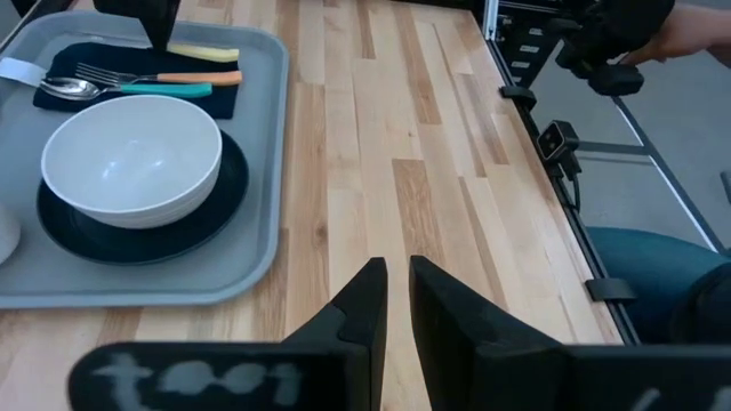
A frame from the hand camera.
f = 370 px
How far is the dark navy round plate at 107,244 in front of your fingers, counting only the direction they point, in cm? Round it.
22 centimeters.
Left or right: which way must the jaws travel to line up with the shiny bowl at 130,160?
Left.
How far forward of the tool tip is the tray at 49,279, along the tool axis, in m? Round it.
0.20 meters.
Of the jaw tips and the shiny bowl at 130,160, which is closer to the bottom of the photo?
The jaw tips.
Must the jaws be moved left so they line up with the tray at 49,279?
Yes.
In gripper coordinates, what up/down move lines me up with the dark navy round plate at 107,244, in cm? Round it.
9 centimeters down.
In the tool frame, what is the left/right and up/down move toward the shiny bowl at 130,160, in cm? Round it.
26 centimeters left, 3 centimeters down.
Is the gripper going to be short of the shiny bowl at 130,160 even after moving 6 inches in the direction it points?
Yes.
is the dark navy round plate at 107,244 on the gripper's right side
No.
